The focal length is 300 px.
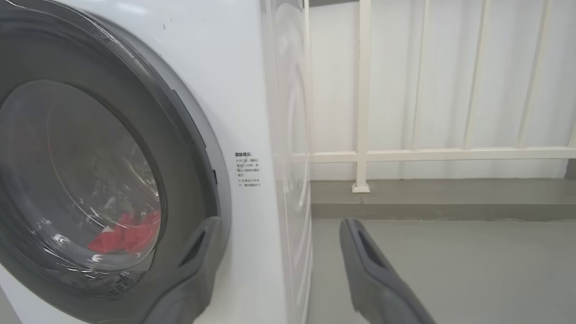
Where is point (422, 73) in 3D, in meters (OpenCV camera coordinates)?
(0.553, -0.364, 1.326)

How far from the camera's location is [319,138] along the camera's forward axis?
1486 mm

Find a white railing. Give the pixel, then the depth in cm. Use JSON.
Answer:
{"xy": [362, 82], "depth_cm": 129.9}

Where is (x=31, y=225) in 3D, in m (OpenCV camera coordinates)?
(-0.452, 0.109, 0.478)

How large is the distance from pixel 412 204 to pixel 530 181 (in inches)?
23.54

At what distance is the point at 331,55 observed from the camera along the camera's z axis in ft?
4.575

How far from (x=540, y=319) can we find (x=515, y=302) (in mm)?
69

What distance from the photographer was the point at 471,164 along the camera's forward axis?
1431 mm

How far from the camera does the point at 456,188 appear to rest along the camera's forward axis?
53.02 inches

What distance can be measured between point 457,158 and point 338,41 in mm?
723

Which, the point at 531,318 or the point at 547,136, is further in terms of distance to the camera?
the point at 547,136

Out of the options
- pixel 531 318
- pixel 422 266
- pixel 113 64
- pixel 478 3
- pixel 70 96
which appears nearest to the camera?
pixel 113 64

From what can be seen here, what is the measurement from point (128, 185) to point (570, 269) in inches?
48.15

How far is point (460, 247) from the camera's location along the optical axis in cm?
102.6

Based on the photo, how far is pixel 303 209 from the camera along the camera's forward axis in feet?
2.190

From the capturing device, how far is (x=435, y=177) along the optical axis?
1.474 meters

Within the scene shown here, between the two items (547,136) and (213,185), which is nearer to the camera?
(213,185)

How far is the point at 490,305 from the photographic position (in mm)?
761
